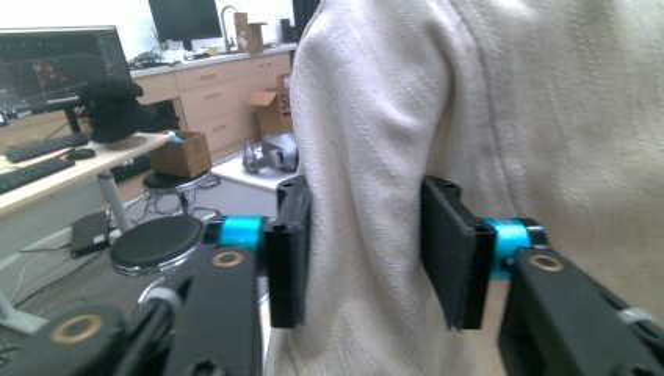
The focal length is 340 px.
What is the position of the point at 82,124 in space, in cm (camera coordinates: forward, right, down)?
(165.3, -122.6, -30.9)

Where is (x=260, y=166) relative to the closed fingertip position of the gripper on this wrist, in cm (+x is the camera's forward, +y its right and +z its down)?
(244.5, -54.7, -16.4)

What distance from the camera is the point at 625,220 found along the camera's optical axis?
112 mm

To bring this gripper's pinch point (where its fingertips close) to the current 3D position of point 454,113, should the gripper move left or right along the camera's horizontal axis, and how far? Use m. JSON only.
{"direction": "right", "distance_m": 0.038}

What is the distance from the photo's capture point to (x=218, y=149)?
300.8cm

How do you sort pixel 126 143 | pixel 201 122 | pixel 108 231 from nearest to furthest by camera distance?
pixel 126 143, pixel 108 231, pixel 201 122

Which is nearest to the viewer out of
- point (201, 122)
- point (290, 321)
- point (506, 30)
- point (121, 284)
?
point (290, 321)

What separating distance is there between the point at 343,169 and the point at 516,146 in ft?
0.237

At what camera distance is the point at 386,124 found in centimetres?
10.4

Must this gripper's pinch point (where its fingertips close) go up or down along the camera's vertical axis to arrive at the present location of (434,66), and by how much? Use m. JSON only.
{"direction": "up", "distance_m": 0.051}

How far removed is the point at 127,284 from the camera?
1.644 metres

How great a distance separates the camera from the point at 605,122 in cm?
10.8

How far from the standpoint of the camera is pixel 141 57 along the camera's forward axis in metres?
2.531

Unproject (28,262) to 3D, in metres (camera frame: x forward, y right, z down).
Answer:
(1.850, -1.664, 0.410)

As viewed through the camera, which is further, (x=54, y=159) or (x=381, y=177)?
(x=54, y=159)

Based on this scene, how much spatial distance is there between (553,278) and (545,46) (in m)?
0.076

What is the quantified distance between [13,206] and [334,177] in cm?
132.2

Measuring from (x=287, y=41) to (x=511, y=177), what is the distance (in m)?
3.975

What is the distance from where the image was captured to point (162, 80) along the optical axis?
248.9 cm

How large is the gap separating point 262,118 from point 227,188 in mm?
842

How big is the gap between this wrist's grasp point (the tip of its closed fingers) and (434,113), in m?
0.045

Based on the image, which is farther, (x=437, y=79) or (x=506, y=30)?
(x=437, y=79)

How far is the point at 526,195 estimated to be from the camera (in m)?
0.122

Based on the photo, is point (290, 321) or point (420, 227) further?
point (420, 227)

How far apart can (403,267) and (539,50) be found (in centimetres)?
7.9

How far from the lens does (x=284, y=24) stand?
3.690 meters

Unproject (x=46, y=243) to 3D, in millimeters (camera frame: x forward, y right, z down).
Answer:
(2005, -1702, 333)
